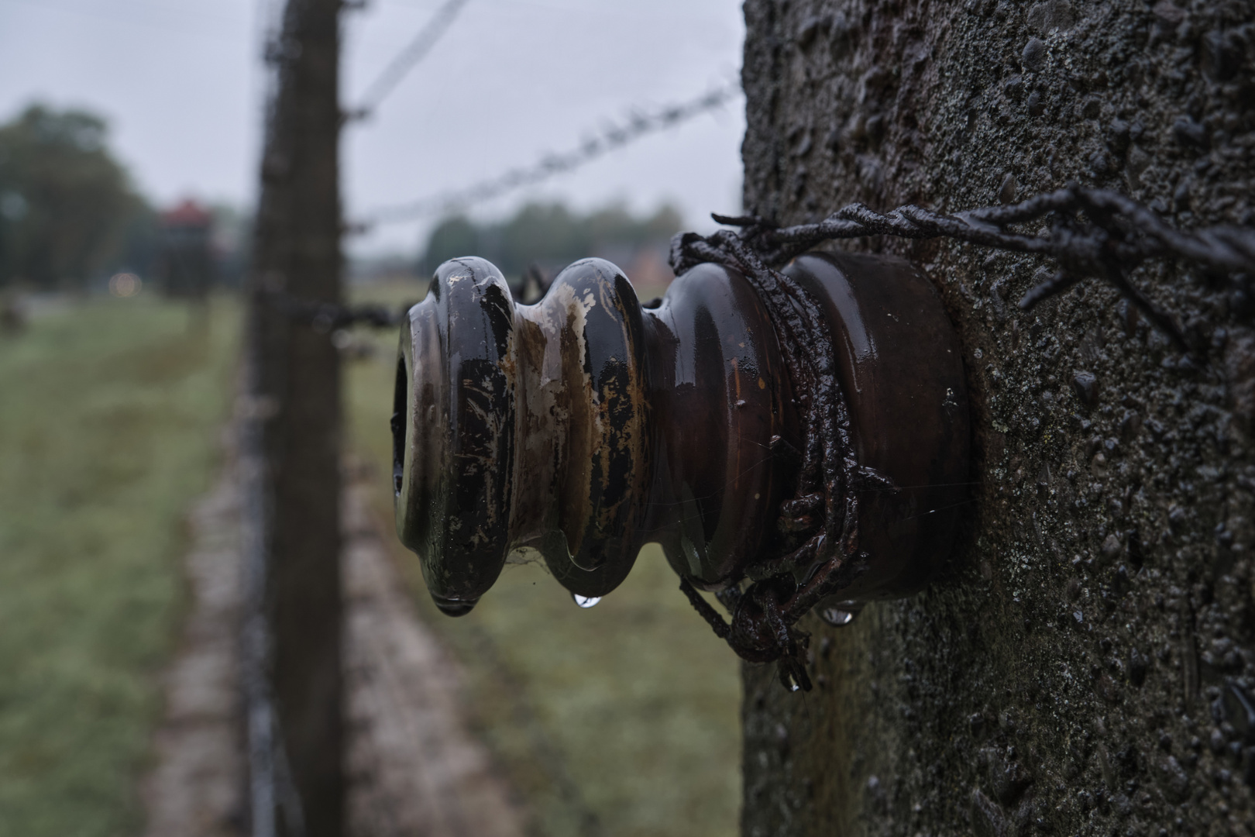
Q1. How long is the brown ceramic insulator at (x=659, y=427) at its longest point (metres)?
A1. 0.090

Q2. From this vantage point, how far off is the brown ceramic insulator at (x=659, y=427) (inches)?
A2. 7.7

